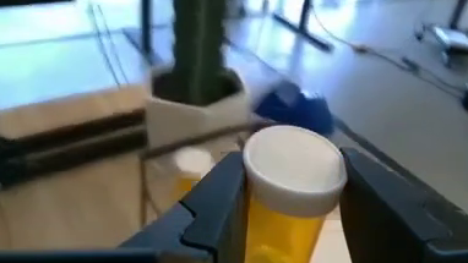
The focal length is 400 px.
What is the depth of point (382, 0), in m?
4.567
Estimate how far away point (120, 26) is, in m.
3.065
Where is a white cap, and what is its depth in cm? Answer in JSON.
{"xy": [294, 165], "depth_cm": 9.3}
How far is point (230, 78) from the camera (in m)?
0.551
